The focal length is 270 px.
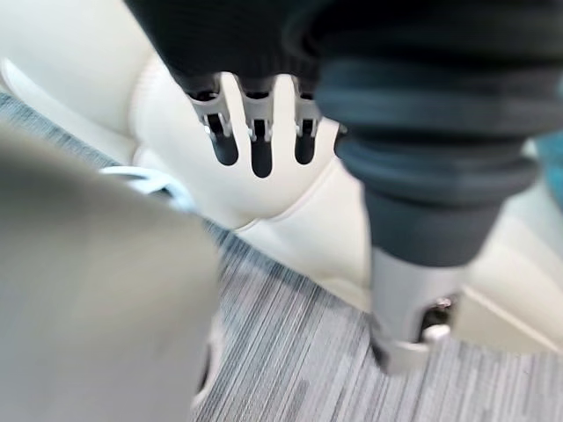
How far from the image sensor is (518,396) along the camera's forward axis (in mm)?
1006

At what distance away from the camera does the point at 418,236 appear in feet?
0.200

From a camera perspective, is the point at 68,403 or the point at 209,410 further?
the point at 209,410

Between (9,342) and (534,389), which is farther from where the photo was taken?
(534,389)

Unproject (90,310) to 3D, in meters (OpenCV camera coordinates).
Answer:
(-0.080, 0.037, 0.106)

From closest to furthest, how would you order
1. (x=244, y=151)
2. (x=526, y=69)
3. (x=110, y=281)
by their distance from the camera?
(x=526, y=69)
(x=110, y=281)
(x=244, y=151)

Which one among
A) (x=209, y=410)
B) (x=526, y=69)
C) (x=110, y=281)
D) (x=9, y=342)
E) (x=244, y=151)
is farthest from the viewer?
(x=209, y=410)

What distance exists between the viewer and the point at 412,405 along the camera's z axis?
78.7 cm

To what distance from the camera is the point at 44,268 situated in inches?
3.88

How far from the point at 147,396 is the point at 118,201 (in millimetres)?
92

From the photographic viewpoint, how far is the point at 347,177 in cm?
31.5

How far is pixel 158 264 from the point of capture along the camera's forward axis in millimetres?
136

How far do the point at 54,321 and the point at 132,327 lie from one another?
0.029m

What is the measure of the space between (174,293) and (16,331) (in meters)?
0.060

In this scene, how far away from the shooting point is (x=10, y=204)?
95 mm

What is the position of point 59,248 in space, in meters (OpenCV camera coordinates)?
(-0.090, 0.012, 0.103)

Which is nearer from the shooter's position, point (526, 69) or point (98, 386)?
point (526, 69)

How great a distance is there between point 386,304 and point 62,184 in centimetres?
18.4

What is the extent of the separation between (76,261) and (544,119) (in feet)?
0.482

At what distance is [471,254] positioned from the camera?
6.2 centimetres

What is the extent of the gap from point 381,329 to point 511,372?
135.8 centimetres

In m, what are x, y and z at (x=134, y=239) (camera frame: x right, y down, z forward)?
(-0.076, 0.011, 0.130)

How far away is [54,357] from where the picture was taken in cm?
9.5
